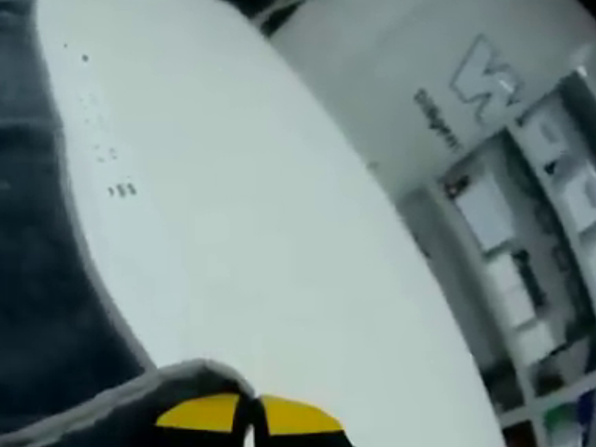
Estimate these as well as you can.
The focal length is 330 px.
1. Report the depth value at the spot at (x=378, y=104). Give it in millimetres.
2296 mm.
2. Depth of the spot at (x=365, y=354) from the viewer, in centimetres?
36 cm.
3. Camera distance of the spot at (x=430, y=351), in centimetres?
49 cm.
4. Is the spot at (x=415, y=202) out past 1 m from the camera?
Yep.
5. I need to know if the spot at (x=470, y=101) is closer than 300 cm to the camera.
Yep.
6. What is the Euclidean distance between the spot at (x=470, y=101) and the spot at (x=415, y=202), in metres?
0.83 m.
